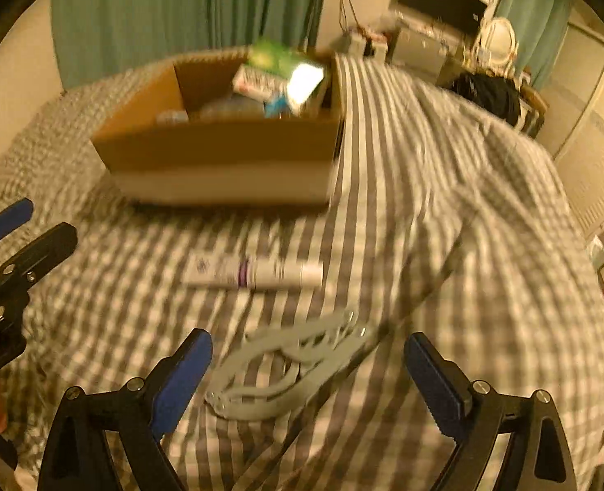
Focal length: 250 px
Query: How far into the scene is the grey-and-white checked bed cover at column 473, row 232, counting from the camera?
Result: Relative to the camera, the grey-and-white checked bed cover at column 473, row 232 sits at a depth of 186mm.
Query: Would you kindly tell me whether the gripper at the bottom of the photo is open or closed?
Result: It is open
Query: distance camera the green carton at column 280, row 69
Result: The green carton at column 280, row 69 is at a depth of 212mm.
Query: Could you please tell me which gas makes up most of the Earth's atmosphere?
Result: Nitrogen
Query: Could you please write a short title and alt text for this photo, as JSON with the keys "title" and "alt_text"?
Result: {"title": "Items on a Checked Cover", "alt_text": "A robot gripper faces a grey handled tool, a white tube and a filled cardboard box on a checked cover."}
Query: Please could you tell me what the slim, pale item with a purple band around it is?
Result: A white tube
